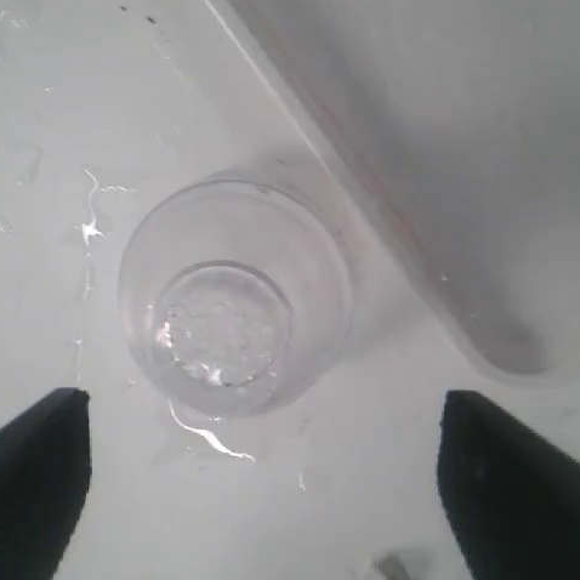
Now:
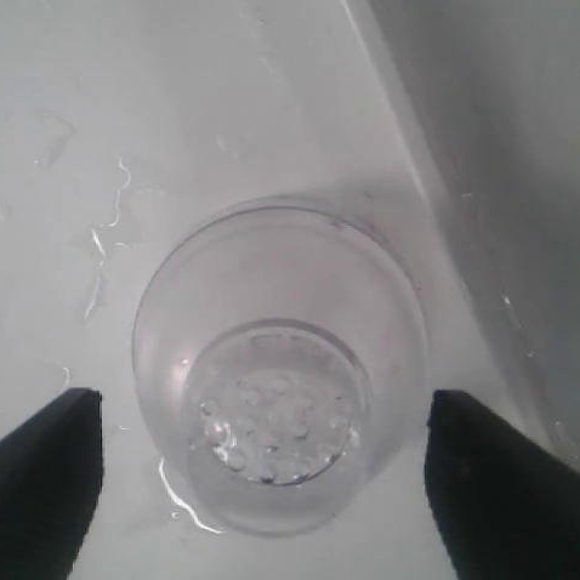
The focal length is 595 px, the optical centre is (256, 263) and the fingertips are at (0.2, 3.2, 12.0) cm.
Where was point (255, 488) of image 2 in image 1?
[220, 392]
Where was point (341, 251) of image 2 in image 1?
[267, 210]
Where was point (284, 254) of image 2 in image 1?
[222, 217]
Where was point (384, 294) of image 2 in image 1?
[306, 239]
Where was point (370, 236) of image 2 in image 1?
[290, 196]
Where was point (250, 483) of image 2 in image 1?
[215, 388]
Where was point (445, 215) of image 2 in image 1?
[344, 170]
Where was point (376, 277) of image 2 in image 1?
[298, 227]
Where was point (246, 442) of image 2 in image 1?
[205, 357]
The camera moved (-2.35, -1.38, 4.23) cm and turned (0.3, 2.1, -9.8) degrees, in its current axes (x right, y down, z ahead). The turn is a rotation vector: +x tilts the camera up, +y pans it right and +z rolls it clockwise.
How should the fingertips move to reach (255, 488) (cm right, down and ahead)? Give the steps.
Same point in image 1: (220, 392)
Lens distortion: small
Corrected for the turn = (220, 392) rotated by (-0.3, -2.1, 9.8) degrees = (176, 386)
Disparity in y = 386 - 488 = -102 px
Pixels from centre = 386 - 263 = 123 px
Depth = (focal length * move down - pixels from centre * move ahead) / disparity = (595 * (-1.38) - 123 * 4.23) / (-102) = (-821.1 - 520.29) / (-102) = -1341.39 / (-102) = 13.2 cm
Right of the camera = (x - centre x) * depth / focal length = (255 - 256) * 13.2 / 595 = 0.0 cm
Down from the camera = (y - centre y) * depth / focal length = (488 - 263) * 13.2 / 595 = 5.0 cm
From the fingertips = (right, down, depth) - fingertips = (0.0, 5.0, 13.2) - (0.2, 3.2, 12.0) = (-0.2, 1.8, 1.2) cm
Between the fingers? no
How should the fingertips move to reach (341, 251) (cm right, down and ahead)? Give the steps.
Same point in image 1: (267, 210)
Lens distortion: small
Corrected for the turn = (267, 210) rotated by (-0.3, -2.1, 9.8) degrees = (254, 214)
Disparity in x = 254 - 341 = -87 px
Pixels from centre = 254 - 256 = -2 px
Depth = (focal length * move right - pixels from centre * move ahead) / disparity = (595 * (-2.35) - (-2) * 4.23) / (-87) = (-1398.25 - (-8.46)) / (-87) = -1389.79 / (-87) = 16.0 cm
Right of the camera = (x - centre x) * depth / focal length = (341 - 256) * 16.0 / 595 = 2.3 cm
Down from the camera = (y - centre y) * depth / focal length = (251 - 263) * 16.0 / 595 = -0.3 cm
From the fingertips = (right, down, depth) - fingertips = (2.3, -0.3, 16.0) - (0.2, 3.2, 12.0) = (2.1, -3.5, 4.0) cm
Between the fingers? no
